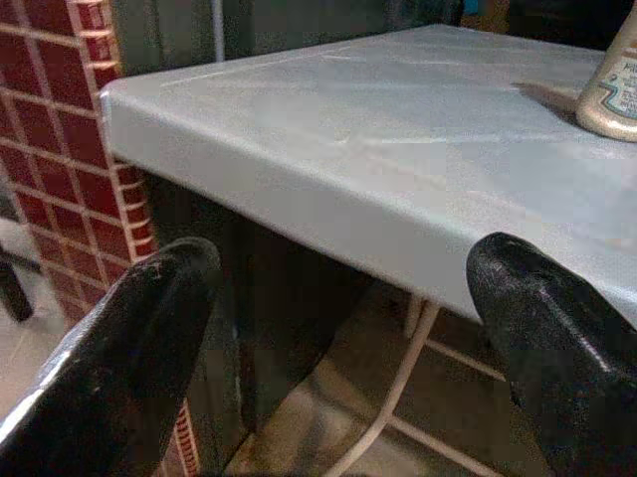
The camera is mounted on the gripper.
1. Range to pixel (108, 63)? Reply in plain English.
I'd estimate 26.4 centimetres.
2. Looking from the camera, how much further away is pixel (357, 57) than pixel (451, 137)? Reply in plain English.
My estimate is 17.2 centimetres.
3. How far does the camera sit from pixel (396, 74)? Reply in plain English.
38.0 centimetres from the camera.
